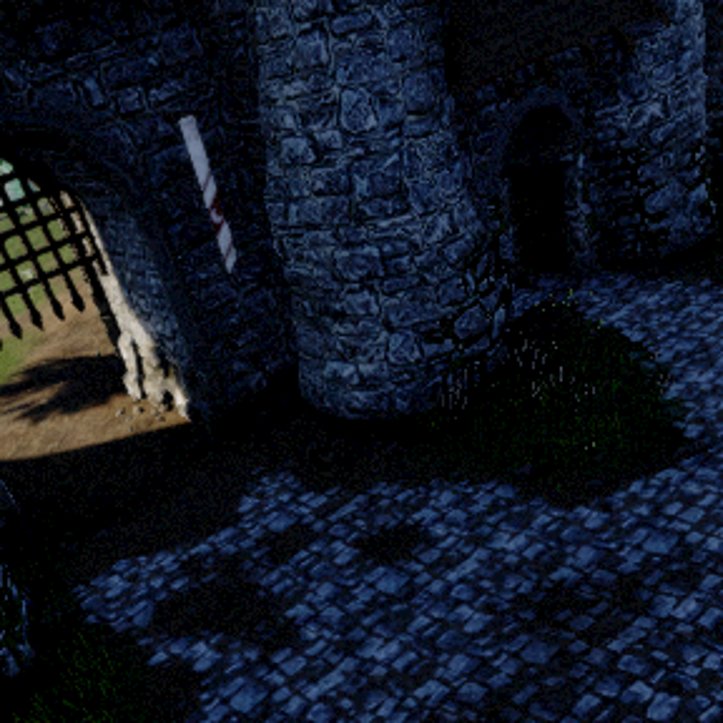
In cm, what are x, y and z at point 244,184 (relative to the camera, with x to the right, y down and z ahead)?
(-238, -340, 1764)

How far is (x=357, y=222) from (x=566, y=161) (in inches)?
275

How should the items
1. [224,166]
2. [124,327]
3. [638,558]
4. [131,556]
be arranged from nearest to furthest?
[638,558] < [131,556] < [224,166] < [124,327]

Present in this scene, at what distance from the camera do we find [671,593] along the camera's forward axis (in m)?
10.2

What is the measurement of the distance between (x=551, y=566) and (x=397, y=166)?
7.33 m

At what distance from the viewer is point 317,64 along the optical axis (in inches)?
570

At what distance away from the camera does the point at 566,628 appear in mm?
9921

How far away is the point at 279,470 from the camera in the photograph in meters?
15.4

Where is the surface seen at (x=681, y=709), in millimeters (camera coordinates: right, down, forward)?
(3537, 3828, 8210)

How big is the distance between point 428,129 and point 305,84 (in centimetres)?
220

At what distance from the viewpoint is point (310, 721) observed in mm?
9512

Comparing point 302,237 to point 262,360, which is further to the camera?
point 262,360

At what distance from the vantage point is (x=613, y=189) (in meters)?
20.3

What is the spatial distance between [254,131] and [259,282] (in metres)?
2.98

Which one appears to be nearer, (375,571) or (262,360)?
(375,571)

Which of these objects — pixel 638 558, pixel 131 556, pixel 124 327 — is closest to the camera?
pixel 638 558

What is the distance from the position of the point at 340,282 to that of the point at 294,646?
23.8ft

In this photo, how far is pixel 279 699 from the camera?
1001 centimetres

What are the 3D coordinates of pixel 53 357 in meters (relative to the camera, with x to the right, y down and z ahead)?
(-9.21, 0.11, 24.77)

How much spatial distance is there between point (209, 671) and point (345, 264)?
7.84 m

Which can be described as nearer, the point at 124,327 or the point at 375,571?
the point at 375,571

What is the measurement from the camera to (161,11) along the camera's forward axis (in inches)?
629

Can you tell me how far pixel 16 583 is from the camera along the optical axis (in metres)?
12.9
